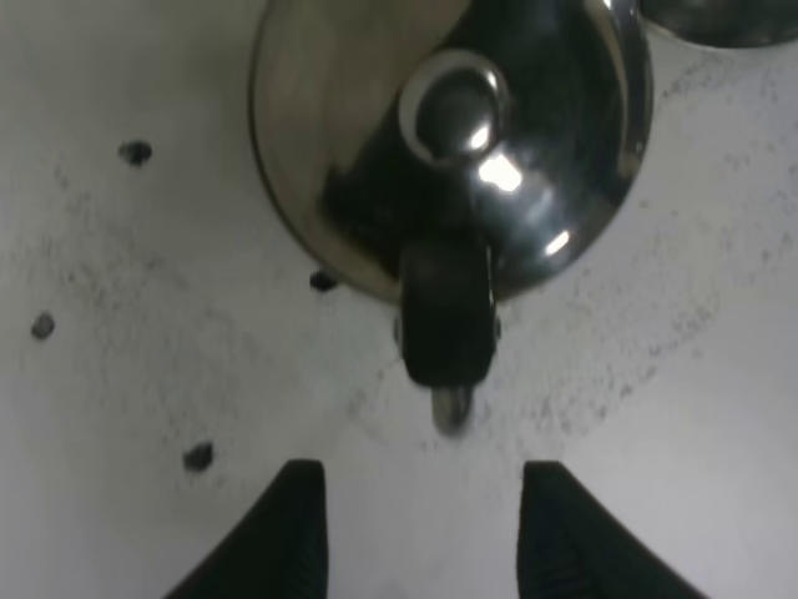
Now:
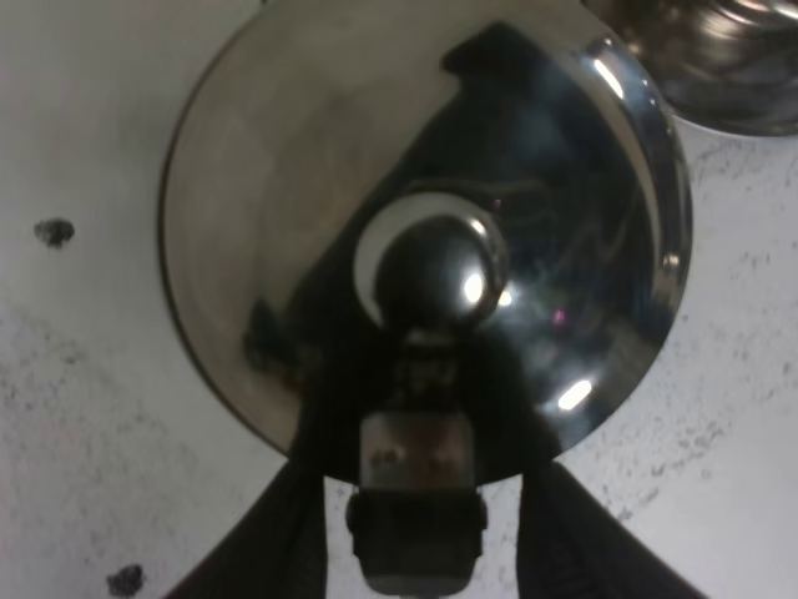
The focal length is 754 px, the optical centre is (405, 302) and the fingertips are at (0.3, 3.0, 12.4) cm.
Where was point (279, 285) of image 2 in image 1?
[347, 147]
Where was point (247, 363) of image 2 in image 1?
[319, 214]
